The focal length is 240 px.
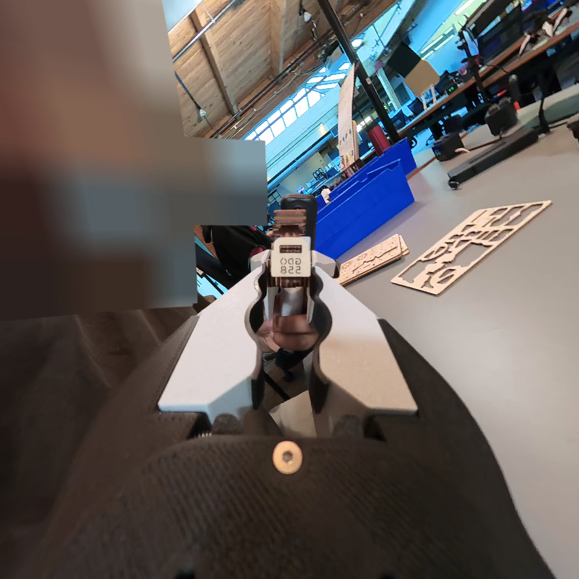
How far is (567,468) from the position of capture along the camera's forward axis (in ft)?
0.379

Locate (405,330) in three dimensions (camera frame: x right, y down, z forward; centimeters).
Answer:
(12.3, 4.3, 25.9)

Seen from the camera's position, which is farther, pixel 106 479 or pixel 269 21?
pixel 269 21

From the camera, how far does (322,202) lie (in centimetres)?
122.3

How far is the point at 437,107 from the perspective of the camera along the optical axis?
2096mm

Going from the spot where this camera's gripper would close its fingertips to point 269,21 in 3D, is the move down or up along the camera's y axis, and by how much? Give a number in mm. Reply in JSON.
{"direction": "up", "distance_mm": 4414}

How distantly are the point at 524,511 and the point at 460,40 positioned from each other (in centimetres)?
249.9

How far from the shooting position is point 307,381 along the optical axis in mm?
296

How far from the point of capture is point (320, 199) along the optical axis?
1.245 m

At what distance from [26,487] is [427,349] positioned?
0.299 m

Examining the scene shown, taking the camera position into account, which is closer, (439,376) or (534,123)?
(439,376)

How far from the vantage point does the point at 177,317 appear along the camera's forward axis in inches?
13.19

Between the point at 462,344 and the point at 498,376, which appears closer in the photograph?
the point at 498,376

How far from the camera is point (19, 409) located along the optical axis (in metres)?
0.156

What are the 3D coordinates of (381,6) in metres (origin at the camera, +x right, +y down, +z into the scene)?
(1.849, -5.711, 4.907)

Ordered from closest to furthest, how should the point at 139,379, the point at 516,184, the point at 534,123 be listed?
the point at 139,379 → the point at 516,184 → the point at 534,123

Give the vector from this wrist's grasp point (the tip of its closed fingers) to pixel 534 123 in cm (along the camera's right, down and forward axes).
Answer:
(49.3, -31.9, 33.6)

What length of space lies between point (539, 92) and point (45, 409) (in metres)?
2.873

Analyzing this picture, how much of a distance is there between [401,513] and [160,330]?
31.6cm

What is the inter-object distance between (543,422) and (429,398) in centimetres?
13.0

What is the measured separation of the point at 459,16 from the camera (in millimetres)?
4639

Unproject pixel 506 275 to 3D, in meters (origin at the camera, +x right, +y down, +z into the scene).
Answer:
(0.206, -0.013, 0.230)

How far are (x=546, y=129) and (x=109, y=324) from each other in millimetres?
710

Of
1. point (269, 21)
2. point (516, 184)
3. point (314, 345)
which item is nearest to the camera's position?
point (314, 345)

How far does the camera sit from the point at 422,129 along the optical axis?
100.20 inches

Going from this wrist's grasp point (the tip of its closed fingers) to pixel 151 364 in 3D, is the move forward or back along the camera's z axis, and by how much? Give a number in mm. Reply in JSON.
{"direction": "back", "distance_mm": 79}

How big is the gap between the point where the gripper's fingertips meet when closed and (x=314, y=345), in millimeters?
140
